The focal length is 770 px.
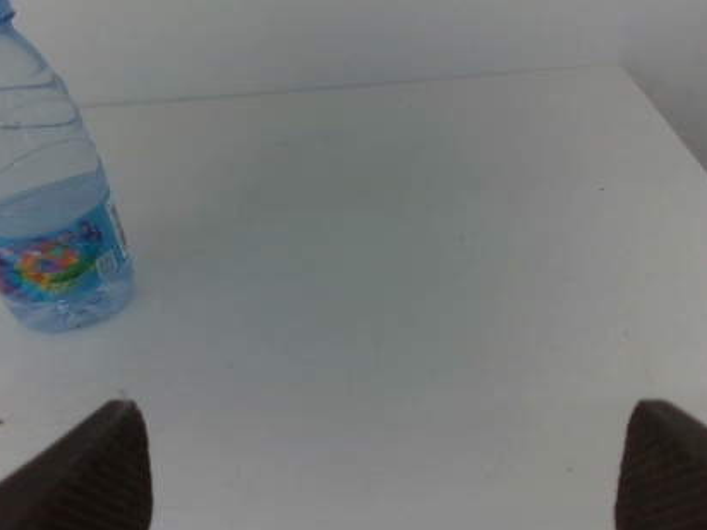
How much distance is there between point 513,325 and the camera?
1.208 ft

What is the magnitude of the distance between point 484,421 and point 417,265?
0.115 m

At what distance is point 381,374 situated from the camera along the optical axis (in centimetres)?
34.5

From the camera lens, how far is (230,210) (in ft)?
1.550

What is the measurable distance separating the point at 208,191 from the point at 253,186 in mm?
29

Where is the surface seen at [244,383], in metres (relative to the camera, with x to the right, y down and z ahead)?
(-0.049, 0.053, 0.346)

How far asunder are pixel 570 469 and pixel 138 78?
0.457 m

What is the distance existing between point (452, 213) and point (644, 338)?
13.8 cm

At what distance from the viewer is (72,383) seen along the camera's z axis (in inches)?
13.84

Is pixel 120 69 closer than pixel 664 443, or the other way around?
pixel 664 443

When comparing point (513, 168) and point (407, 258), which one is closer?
point (407, 258)

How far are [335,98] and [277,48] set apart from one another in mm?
59

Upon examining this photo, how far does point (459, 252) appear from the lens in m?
0.420

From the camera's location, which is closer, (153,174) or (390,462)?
(390,462)

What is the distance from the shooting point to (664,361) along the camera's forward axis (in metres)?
0.343

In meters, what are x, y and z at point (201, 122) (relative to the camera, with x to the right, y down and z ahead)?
(-0.114, -0.107, 0.580)

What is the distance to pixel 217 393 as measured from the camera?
341 millimetres

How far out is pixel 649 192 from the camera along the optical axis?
1.507ft

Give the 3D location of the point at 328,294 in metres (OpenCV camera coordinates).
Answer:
(-0.013, 0.015, 0.396)

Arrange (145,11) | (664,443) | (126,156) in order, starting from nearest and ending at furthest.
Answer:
(664,443) < (126,156) < (145,11)

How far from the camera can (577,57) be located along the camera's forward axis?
0.614 metres

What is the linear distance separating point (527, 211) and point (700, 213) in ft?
0.306

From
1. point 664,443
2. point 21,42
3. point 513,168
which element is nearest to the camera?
point 664,443
